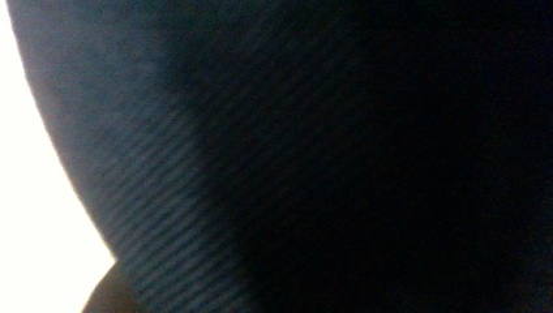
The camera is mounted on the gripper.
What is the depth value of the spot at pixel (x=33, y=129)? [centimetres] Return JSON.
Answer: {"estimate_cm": 15.8}
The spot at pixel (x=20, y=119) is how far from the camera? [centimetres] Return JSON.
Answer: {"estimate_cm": 15.6}
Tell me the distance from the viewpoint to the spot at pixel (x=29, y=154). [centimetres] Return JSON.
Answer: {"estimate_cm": 16.2}
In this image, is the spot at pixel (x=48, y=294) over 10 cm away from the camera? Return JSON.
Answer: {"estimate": true}
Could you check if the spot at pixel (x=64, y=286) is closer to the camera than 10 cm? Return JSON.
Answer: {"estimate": false}
